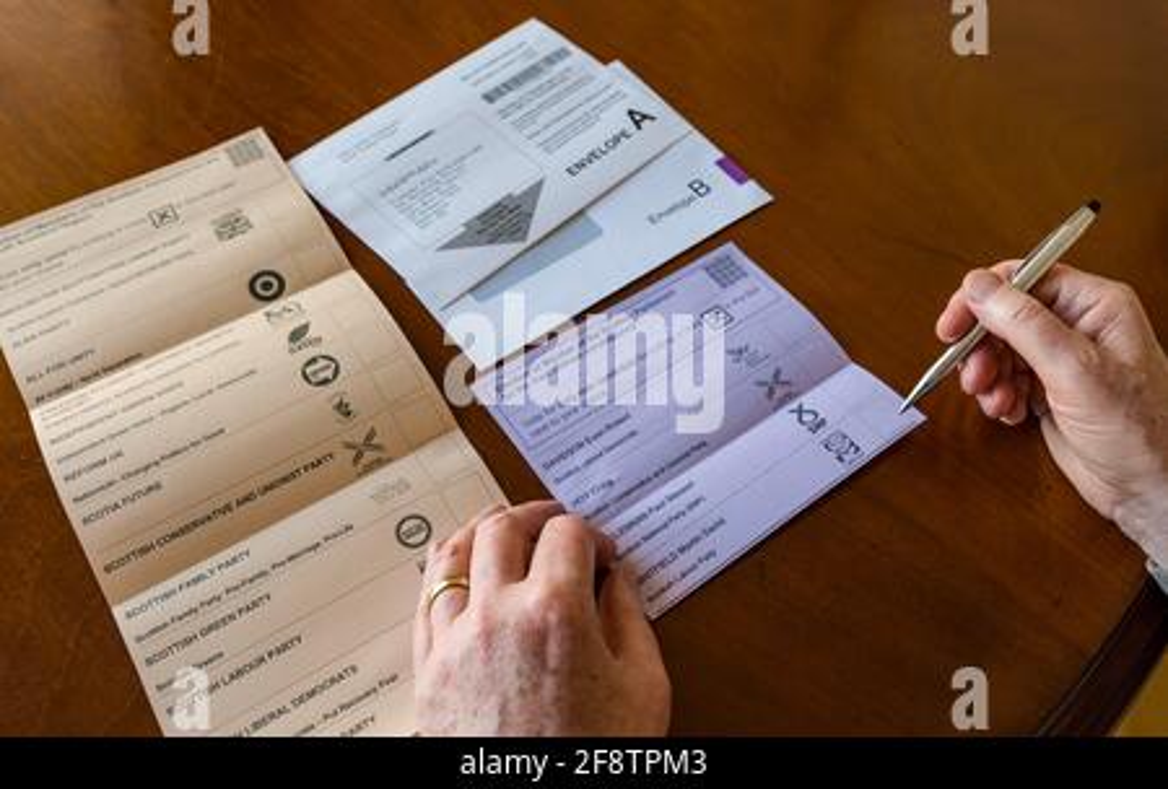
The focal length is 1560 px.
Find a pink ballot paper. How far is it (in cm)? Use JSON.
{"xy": [694, 419], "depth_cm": 67.8}
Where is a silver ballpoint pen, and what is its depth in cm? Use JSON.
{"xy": [1021, 284], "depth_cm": 67.9}
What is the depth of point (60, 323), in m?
0.698
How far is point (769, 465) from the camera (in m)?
0.662
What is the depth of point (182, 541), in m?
0.642
